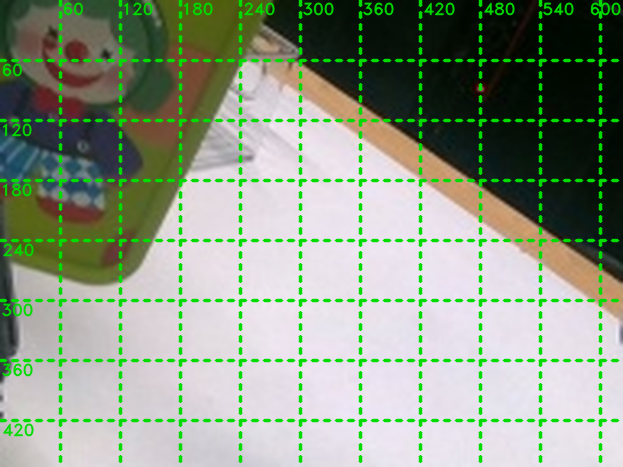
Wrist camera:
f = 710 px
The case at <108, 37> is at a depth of 16 centimetres.
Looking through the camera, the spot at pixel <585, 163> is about 172 centimetres away.
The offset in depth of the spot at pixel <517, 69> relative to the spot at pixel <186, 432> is 168 centimetres.
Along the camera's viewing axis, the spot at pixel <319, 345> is 31 centimetres out.
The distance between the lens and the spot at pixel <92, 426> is 24 centimetres.
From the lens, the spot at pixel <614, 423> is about 35 centimetres away.
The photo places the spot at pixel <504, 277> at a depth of 43 centimetres.
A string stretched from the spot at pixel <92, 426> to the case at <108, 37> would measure 14 centimetres.
